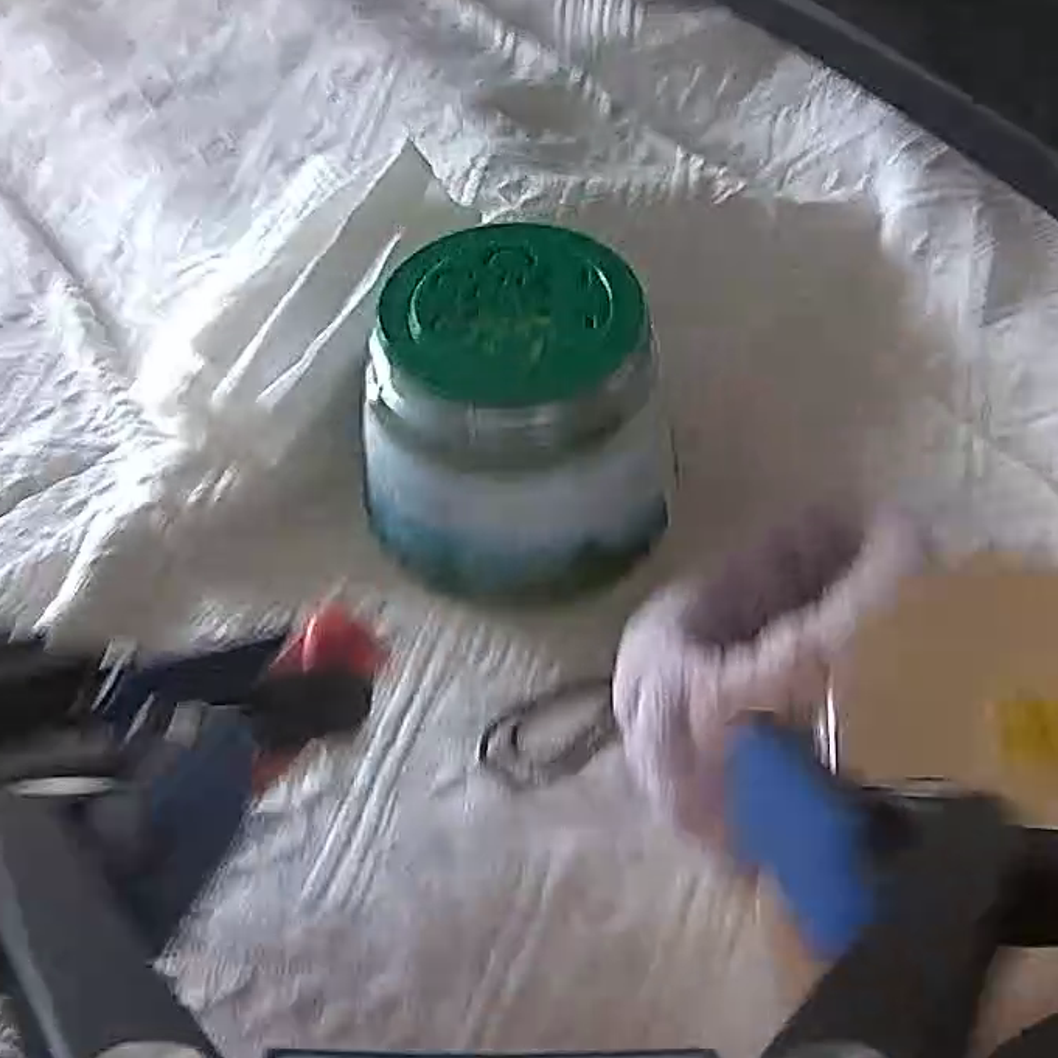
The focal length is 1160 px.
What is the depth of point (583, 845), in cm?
27.0
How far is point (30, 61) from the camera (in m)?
0.508
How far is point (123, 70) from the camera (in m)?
0.472
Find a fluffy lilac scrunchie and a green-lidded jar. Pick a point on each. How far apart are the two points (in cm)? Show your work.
Fluffy lilac scrunchie: at (738, 639), depth: about 24.6 cm
Green-lidded jar: at (515, 414), depth: about 26.1 cm
Offset in the image plane: about 6.9 cm
Depth offset = 26.1 - 24.6 = 1.5 cm
Total distance = sqrt(offset in the image plane^2 + depth offset^2) = sqrt(6.9^2 + 1.5^2) = 7.1 cm
